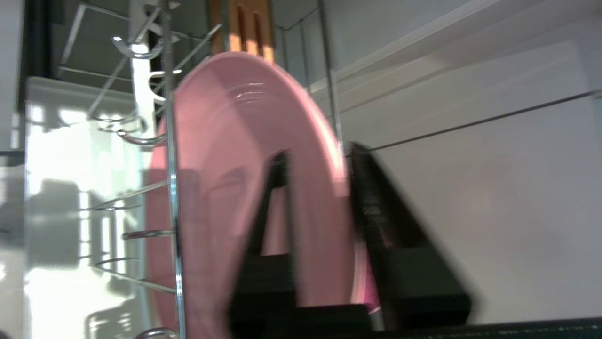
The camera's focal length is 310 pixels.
**Question:** Which lies at a shorter distance from the camera: the spot at (574, 247) or the spot at (489, 132)?
**Answer:** the spot at (574, 247)

**Question:** Which lies at a shorter distance from the camera: the spot at (37, 85) or the spot at (543, 173)?
**Answer:** the spot at (543, 173)

**Question:** What's the distance to the spot at (548, 200) from the camera position? Answer in inches.
**Answer:** 10.4 in

**Question:** For this image, determine the depth of the spot at (539, 198). Answer in inches.
**Answer:** 10.6 in

**Question:** For this image, determine the depth of the spot at (578, 175). Answer in inches.
**Answer:** 9.8 in

**Question:** Straight-line distance, the spot at (578, 175) to the spot at (548, 200)? Answer in inches.
**Answer:** 1.2 in

**Question:** Please estimate how far the spot at (489, 132) lies from the spot at (539, 198). Answer in inches.
**Answer:** 2.9 in

